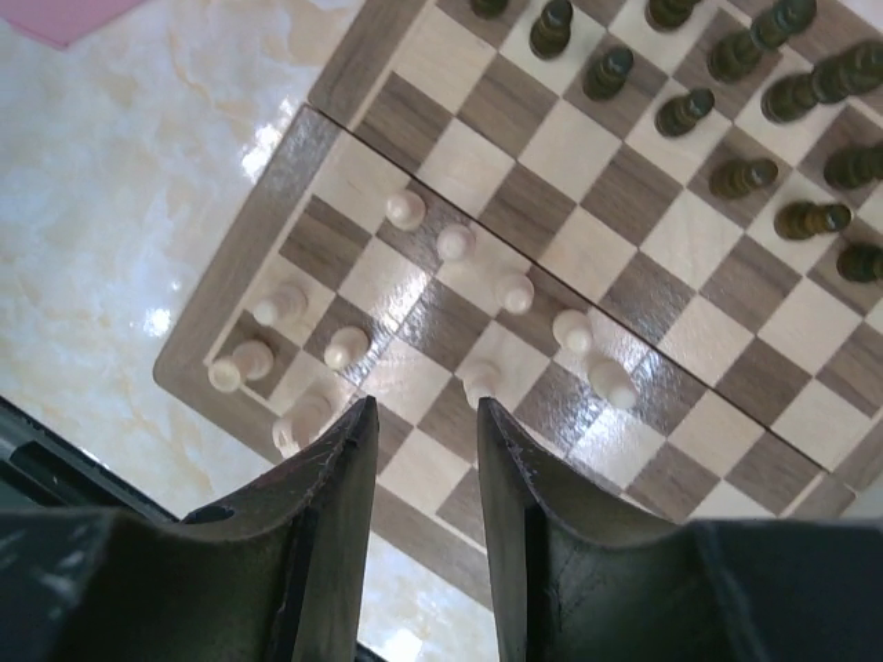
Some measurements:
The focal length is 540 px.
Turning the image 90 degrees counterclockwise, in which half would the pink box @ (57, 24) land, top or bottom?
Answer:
bottom
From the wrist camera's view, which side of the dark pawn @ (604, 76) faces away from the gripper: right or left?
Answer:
right
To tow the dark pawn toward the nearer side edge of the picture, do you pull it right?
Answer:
yes
